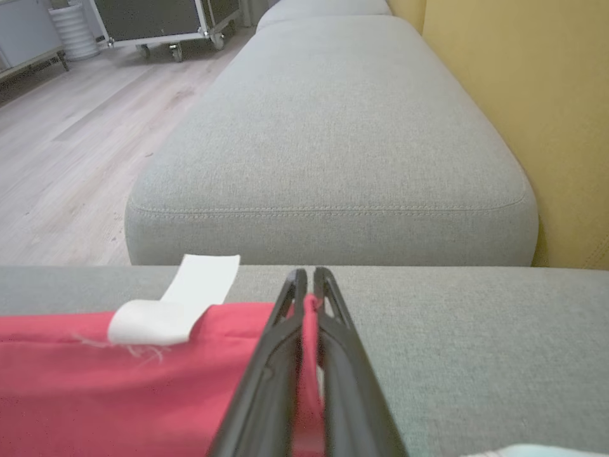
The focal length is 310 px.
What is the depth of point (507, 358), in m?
0.195
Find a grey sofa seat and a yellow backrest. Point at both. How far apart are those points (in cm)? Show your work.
Grey sofa seat: pixel (335, 160), depth ≈ 40.3 cm
Yellow backrest: pixel (583, 72), depth ≈ 33.9 cm
Gap across the image ≈ 29.0 cm
Depth gap = 40.3 - 33.9 = 6.4 cm
Distance = sqrt(gap across the image^2 + depth gap^2) = sqrt(29.0^2 + 6.4^2) = 29.7 cm
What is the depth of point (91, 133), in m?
1.409
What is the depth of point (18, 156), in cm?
130.8
